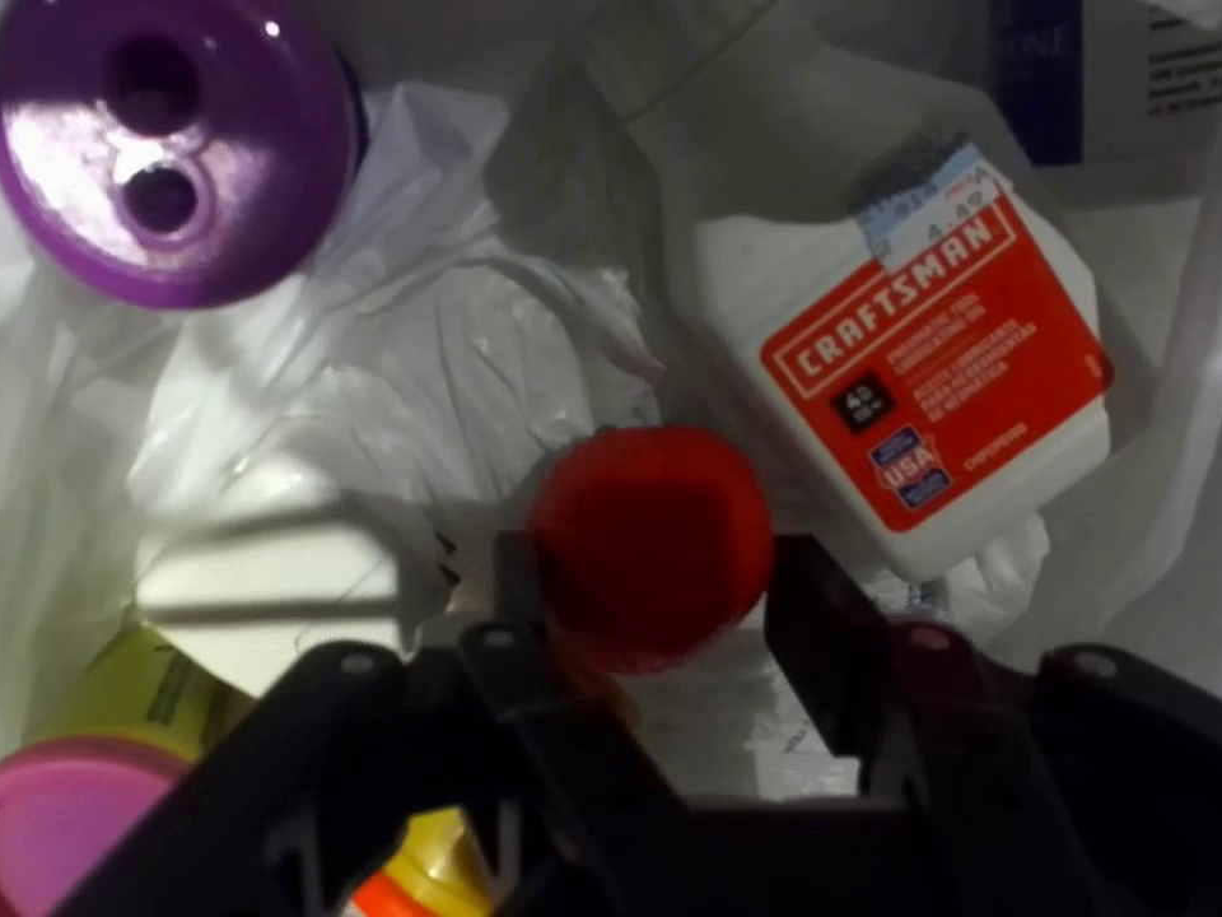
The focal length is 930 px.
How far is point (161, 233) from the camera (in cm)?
11.7
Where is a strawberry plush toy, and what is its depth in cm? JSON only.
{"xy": [676, 510], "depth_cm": 15.7}
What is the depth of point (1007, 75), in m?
0.15
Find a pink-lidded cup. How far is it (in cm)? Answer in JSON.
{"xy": [63, 828], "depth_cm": 15.3}
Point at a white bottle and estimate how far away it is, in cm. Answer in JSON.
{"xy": [943, 368], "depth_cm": 15.5}
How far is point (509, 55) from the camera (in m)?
0.15
